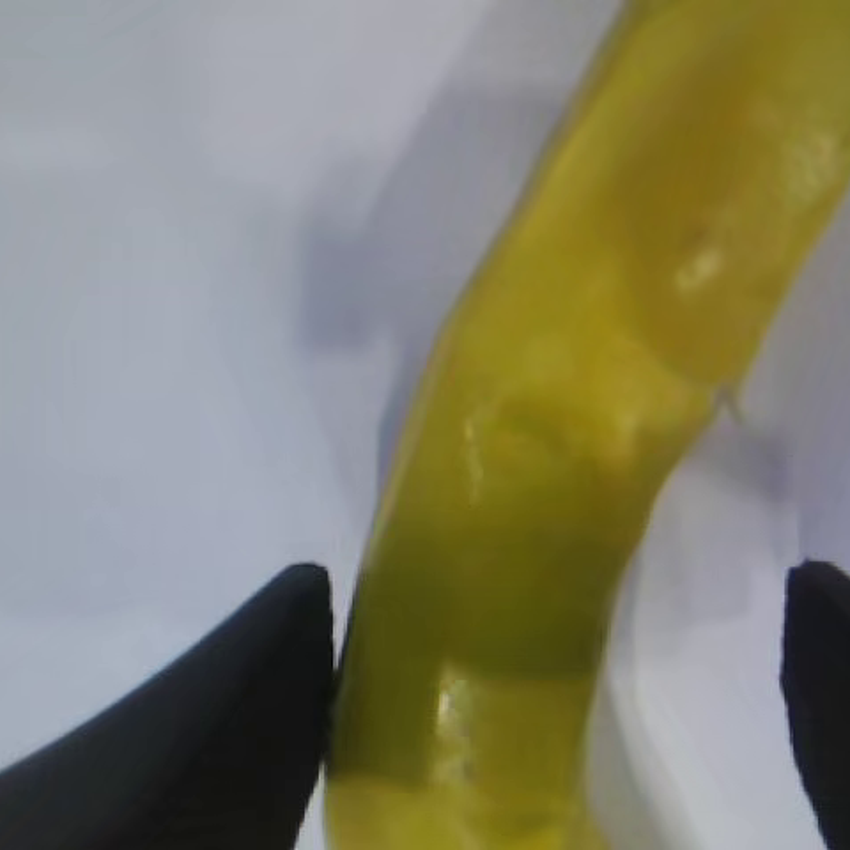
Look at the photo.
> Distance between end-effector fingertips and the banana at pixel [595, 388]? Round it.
approximately 4 centimetres
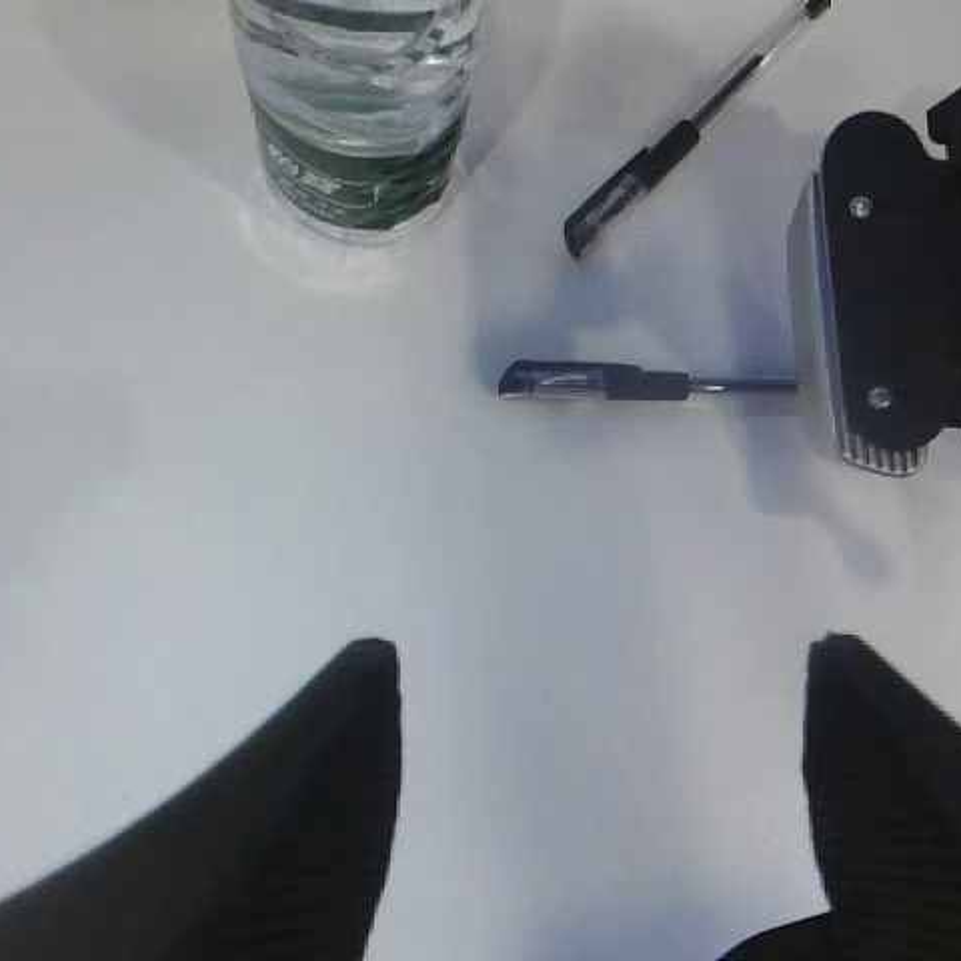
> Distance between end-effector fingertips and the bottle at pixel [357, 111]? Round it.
approximately 18 centimetres
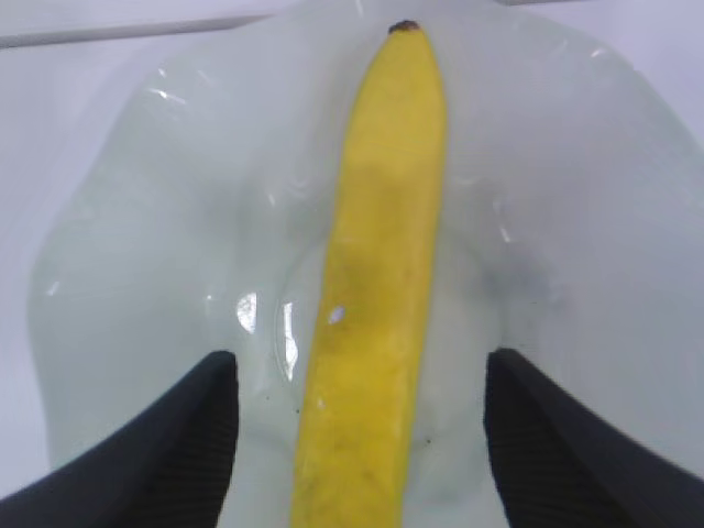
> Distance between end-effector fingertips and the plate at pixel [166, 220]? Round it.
approximately 10 centimetres
